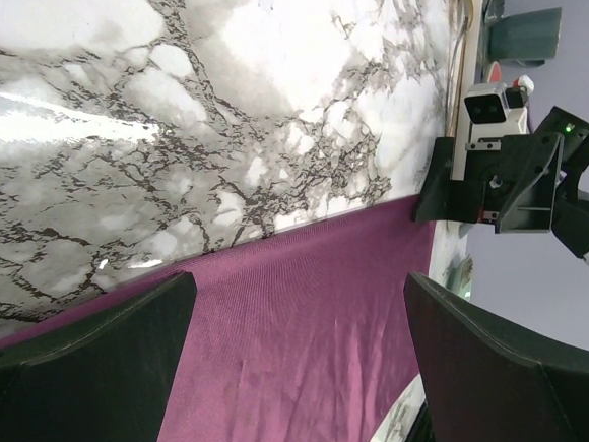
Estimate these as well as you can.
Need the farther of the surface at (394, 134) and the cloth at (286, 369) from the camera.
the surface at (394, 134)
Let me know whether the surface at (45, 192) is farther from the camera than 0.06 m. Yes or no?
yes
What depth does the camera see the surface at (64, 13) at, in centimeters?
~10.7 cm
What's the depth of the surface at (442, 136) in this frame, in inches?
~19.9 in
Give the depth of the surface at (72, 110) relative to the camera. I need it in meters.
~0.112 m
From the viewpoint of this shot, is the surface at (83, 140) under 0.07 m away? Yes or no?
no
